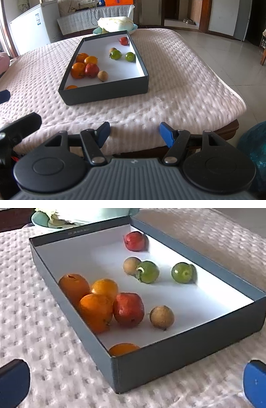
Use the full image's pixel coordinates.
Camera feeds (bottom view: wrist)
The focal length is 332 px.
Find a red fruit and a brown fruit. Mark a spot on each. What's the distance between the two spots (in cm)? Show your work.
Red fruit: pixel (128, 309), depth ~ 33.3 cm
Brown fruit: pixel (162, 317), depth ~ 33.6 cm
Offset in the image plane ~ 3.5 cm
Depth offset = 33.6 - 33.3 = 0.3 cm
Straight-line distance = sqrt(offset in the image plane**2 + depth offset**2) = sqrt(3.5**2 + 0.3**2) = 3.5 cm
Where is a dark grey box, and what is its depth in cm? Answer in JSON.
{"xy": [182, 357], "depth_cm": 28.7}
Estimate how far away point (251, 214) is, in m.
2.337
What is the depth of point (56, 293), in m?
0.377
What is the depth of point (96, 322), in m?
0.326
